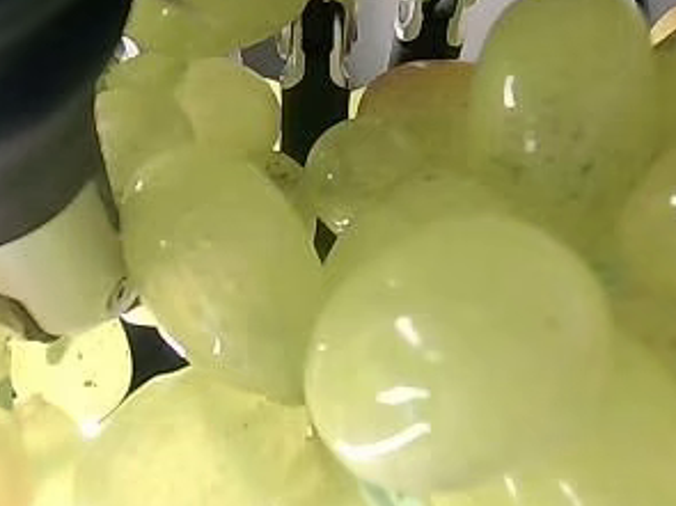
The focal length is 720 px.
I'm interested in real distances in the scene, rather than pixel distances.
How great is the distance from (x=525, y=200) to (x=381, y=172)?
21 millimetres

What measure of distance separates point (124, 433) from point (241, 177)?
4.2cm

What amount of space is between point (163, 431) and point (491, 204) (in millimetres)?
54

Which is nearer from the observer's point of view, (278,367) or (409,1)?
(278,367)

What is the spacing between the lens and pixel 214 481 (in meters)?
0.10

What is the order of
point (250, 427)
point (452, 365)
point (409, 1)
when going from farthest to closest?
point (409, 1)
point (250, 427)
point (452, 365)

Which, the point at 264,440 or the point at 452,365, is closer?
the point at 452,365

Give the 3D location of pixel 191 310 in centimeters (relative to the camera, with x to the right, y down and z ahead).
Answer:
(-1.7, 0.7, 8.4)

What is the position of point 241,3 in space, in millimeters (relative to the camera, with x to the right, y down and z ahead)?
(-14, -37, 105)

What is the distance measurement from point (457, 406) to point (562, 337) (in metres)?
0.01

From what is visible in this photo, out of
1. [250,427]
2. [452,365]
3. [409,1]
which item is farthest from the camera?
[409,1]

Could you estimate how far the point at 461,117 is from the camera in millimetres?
103

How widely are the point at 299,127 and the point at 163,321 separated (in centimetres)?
6.6

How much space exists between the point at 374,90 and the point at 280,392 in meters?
0.06

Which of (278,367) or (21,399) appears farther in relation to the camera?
(21,399)

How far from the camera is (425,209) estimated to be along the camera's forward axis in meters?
0.09

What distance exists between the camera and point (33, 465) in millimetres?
104

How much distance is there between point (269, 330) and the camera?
0.277 ft

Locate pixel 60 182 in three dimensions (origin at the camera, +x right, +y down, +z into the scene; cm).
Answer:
(-2.7, -0.7, 6.8)

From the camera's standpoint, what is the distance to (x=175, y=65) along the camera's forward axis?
4.30 inches

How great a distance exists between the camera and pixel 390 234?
0.282 feet

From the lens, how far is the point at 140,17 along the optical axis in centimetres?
10.0

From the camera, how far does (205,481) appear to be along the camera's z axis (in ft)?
0.33
